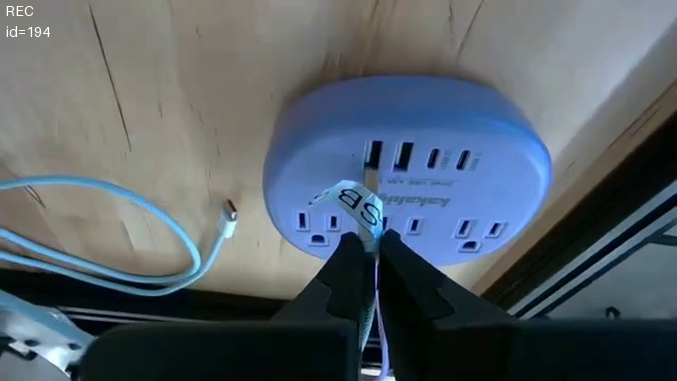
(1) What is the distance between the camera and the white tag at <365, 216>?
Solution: The estimated depth of the white tag at <365, 216> from the camera is 100 mm.
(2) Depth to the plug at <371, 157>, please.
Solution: Along the camera's viewing axis, the plug at <371, 157> is 113 mm out.
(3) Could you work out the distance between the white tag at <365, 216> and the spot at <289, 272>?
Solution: Straight-line distance, the white tag at <365, 216> to the spot at <289, 272>: 132 mm.
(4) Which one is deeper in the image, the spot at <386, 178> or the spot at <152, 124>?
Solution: Comparing the spot at <386, 178> and the spot at <152, 124>, the more distant object is the spot at <152, 124>.
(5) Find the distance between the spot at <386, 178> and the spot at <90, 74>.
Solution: Going straight from the spot at <386, 178> to the spot at <90, 74> covers 113 mm.
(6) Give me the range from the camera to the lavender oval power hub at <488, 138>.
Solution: The z-distance from the camera to the lavender oval power hub at <488, 138> is 109 mm.
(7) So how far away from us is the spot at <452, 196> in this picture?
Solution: Judging by eye, the spot at <452, 196> is 124 mm from the camera.
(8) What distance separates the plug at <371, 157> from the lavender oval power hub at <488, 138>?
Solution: The distance of the plug at <371, 157> from the lavender oval power hub at <488, 138> is about 37 mm.
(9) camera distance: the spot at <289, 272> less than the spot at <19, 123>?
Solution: no
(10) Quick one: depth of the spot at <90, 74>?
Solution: The camera is separated from the spot at <90, 74> by 124 mm.
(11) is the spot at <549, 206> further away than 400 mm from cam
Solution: no
